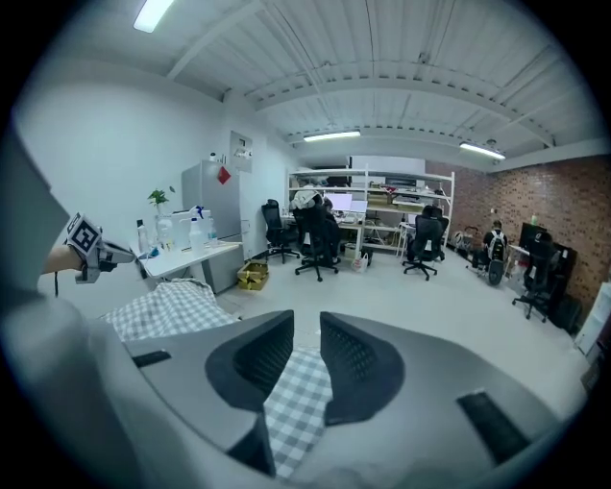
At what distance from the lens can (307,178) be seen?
3.861m

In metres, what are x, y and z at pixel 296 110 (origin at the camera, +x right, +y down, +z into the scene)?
(-0.186, -2.560, 2.122)

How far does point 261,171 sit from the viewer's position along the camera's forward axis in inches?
94.13

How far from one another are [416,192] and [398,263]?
156.5cm

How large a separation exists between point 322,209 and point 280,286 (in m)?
1.128

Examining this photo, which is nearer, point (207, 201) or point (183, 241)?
point (183, 241)

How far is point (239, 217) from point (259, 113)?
2031 millimetres

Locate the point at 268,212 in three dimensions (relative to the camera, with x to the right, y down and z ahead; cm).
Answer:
(-68.2, -58.3, 256.0)

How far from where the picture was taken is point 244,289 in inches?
67.97

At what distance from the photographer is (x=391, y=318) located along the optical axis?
1239 mm

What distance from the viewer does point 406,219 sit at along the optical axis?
2.787m

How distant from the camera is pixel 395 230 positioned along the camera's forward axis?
2.811 metres

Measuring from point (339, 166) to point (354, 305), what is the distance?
4.991 m

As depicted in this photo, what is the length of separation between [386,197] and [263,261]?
2.734 m

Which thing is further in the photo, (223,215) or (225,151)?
(225,151)

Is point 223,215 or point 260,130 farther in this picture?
point 260,130

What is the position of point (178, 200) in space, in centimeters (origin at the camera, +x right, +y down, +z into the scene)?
(-152.6, -52.3, 135.0)

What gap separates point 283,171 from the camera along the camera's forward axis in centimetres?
337.3

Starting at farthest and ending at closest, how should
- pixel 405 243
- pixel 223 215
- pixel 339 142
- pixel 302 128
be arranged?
pixel 339 142 → pixel 302 128 → pixel 405 243 → pixel 223 215

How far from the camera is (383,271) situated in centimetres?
222.9

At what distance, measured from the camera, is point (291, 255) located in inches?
116.38

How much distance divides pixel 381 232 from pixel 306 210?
2364 millimetres

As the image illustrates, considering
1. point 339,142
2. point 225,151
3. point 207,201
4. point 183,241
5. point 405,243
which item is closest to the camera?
point 183,241
